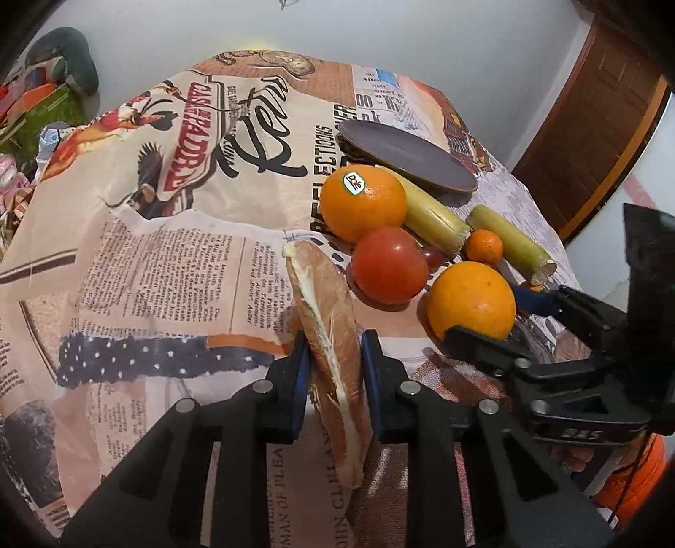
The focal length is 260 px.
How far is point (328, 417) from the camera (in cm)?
9.6
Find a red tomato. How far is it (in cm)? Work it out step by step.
Location: (390, 271)
Edge pixels: (369, 232), (406, 300)
Apparent size = √((406 − 369)² + (300 − 232)²) = 77 px
Real size ≈ 4.7 cm
Depth = focal length × real size ÷ apparent size = 260 × 4.7 ÷ 77 = 15.9 cm
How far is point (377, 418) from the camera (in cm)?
7.0
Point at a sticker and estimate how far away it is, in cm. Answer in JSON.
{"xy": [352, 181], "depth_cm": 16.6}
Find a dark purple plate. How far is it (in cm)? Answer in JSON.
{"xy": [392, 147], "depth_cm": 31.7}
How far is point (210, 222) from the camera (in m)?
0.170
